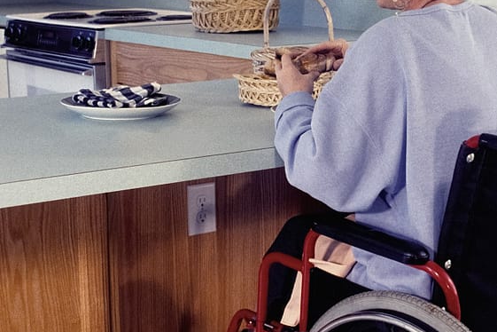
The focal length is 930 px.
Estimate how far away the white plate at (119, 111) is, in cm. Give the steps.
Opposite edges: (61, 104), (179, 102)
Real size: about 22.8 cm
Apparent size = sqrt((179 - 61)^2 + (104 - 102)^2) = 118 px
Distance = focal length * real size / apparent size = 930 * 22.8 / 118 = 179.7 cm
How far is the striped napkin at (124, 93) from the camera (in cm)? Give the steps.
Opposite edges: (72, 103), (165, 95)
Real size: about 18.3 cm
Apparent size = sqrt((165 - 72)^2 + (103 - 95)^2) = 93 px
Distance = focal length * real size / apparent size = 930 * 18.3 / 93 = 183.0 cm
